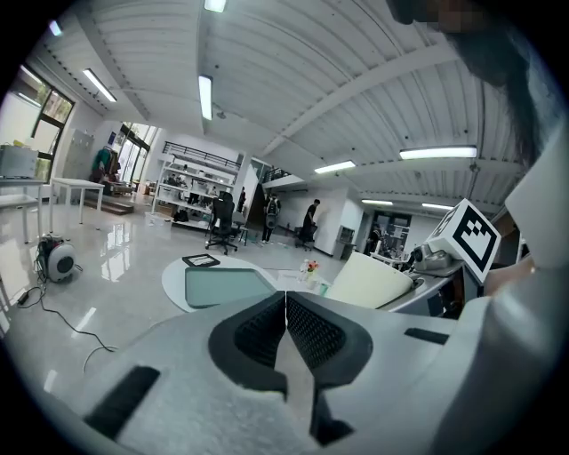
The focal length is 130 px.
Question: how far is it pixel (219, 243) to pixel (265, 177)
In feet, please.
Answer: 14.5 feet.

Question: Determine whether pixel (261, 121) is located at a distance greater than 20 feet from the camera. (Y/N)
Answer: N.

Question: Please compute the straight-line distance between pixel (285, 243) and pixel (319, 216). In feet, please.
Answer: 5.9 feet.

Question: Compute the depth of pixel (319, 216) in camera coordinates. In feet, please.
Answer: 17.9 feet.

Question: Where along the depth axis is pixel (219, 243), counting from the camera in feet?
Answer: 8.3 feet.

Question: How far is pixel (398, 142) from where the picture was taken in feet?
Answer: 5.9 feet.

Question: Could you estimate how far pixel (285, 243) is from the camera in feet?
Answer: 16.6 feet.

